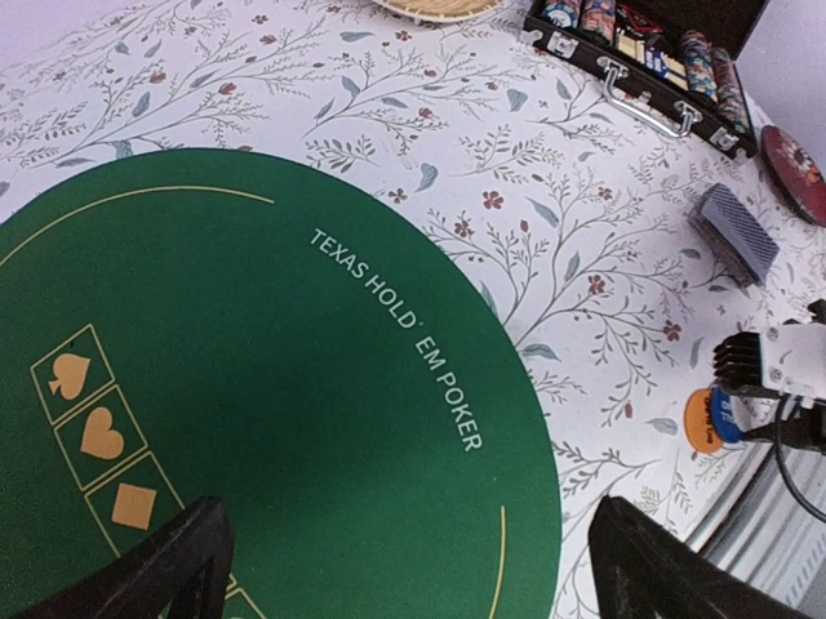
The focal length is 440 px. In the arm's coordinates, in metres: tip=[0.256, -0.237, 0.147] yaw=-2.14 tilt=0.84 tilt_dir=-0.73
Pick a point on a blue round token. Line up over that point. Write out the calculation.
Blue round token: pixel (724, 424)
Going straight down, the gripper lands at: (367, 495)
Error right in the picture ≈ 0.258 m
Error up in the picture ≈ 0.026 m
Picture right, in the arm's axes = (cos(yaw), sin(yaw)) = (cos(-2.14), sin(-2.14)) = (-0.539, -0.842)
Picture up, in the arm's axes = (-sin(yaw), cos(yaw)) = (0.842, -0.539)
Move = error right · picture right + error up · picture up = 0.258 · (-0.539, -0.842) + 0.026 · (0.842, -0.539) = (-0.117, -0.231) m
New position = tip + move = (0.256, -0.237) + (-0.117, -0.231) = (0.139, -0.468) m
Distance to move = √((-0.117)² + (-0.231)²) = 0.259 m
Already lined up (within 0.02 m)? 0.259 ≥ 0.02, so no
